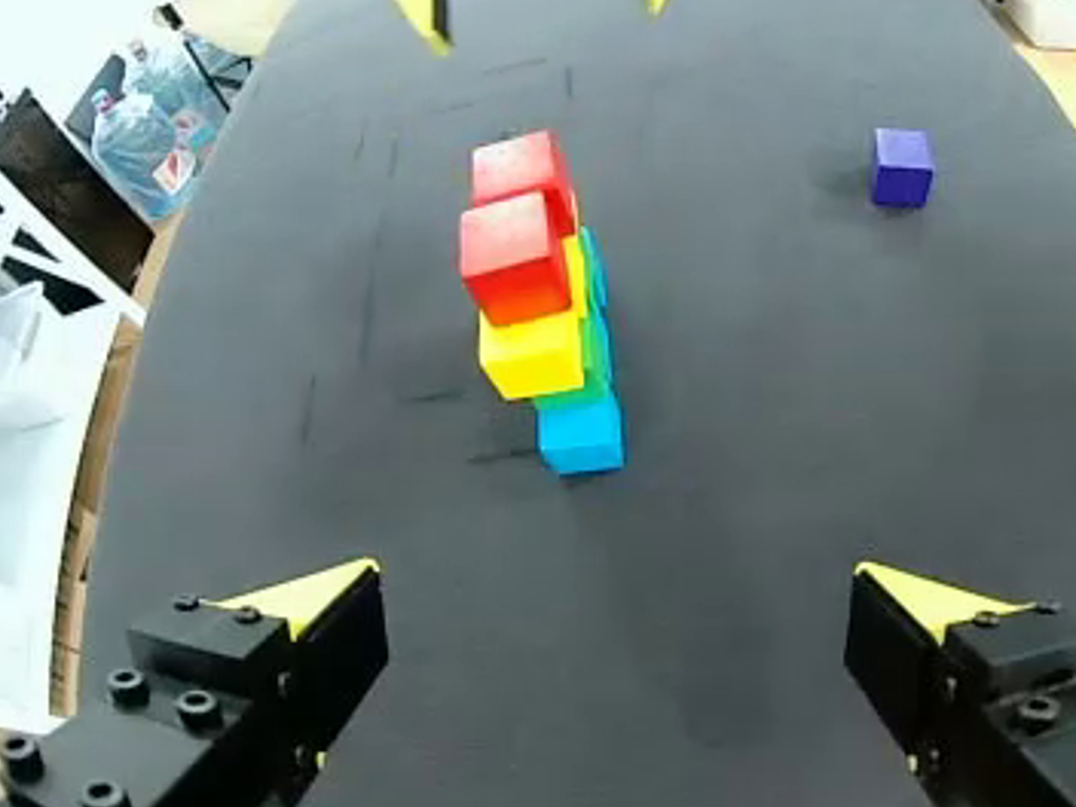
Set the gripper width for the red cube seen at column 512, row 270: how wide is it? ~32 mm
The purple cube seen at column 906, row 169 and the red cube seen at column 512, row 270: which one is nearer to the camera? The red cube
